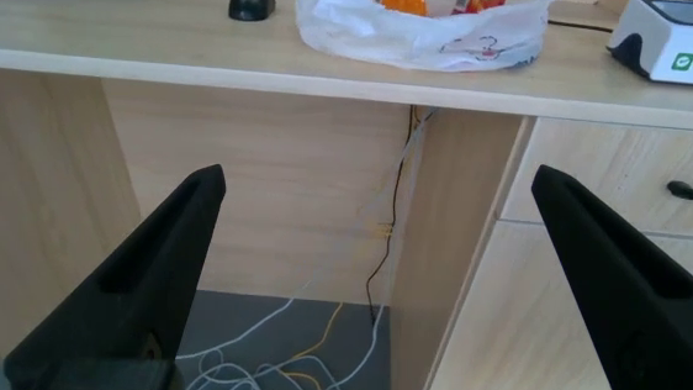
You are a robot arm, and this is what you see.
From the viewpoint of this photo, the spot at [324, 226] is 111.2 centimeters away.
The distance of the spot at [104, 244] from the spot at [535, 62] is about 100.8 centimeters.
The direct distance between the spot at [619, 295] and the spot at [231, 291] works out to 134.0 centimeters.
